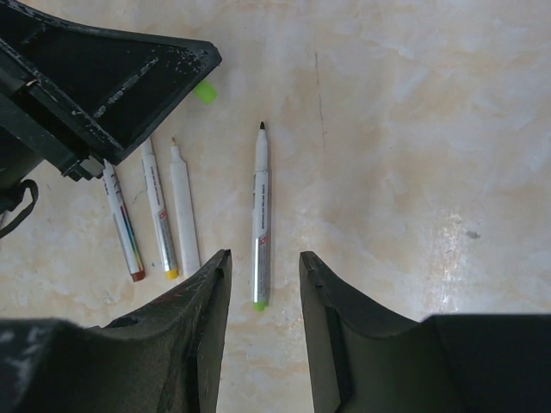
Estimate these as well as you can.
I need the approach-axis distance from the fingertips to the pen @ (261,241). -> 2.4 in along the approach axis.
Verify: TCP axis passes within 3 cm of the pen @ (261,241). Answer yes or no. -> No.
